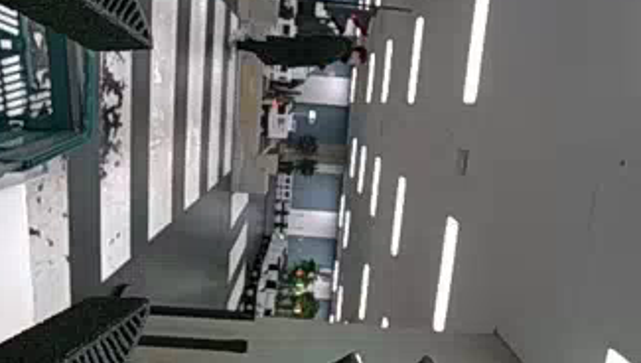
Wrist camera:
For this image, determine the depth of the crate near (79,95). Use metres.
0.46 m, roughly.
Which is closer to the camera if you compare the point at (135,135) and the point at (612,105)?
I'd say the point at (612,105).
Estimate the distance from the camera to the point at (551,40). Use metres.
2.84 m, roughly.
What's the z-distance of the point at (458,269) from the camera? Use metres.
4.14 m, roughly.
